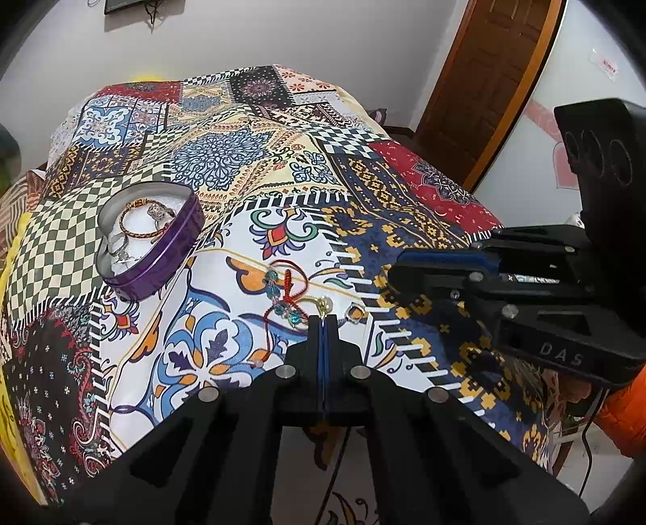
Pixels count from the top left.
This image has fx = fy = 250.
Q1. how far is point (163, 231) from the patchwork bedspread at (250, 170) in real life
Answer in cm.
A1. It's about 10.4 centimeters.

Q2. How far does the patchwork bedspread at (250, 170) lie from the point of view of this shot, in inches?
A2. It's roughly 8.7 inches from the lens.

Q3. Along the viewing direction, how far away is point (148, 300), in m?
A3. 0.151 meters, roughly.

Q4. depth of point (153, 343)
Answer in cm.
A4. 12.8 centimeters, roughly.

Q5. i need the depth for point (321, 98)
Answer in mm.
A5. Approximately 550 millimeters.

